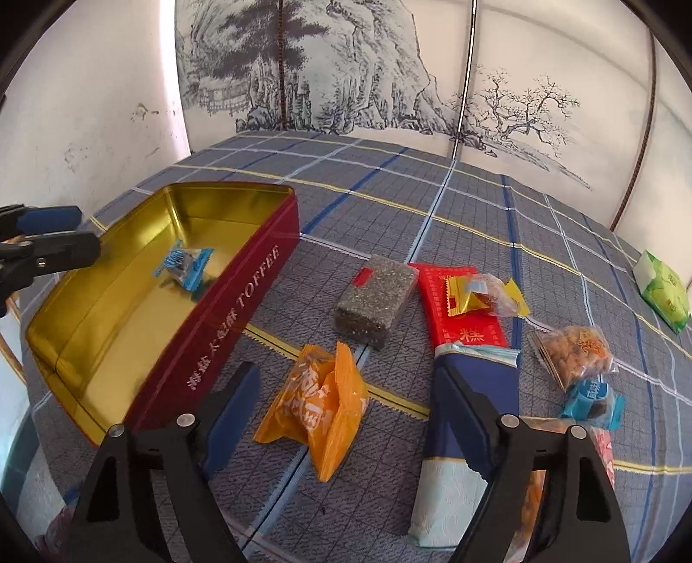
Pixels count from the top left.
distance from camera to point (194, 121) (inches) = 29
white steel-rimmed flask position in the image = not in frame
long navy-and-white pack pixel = (447, 485)
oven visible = false
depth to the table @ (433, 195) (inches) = 13
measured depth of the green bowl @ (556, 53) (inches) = no green bowl visible
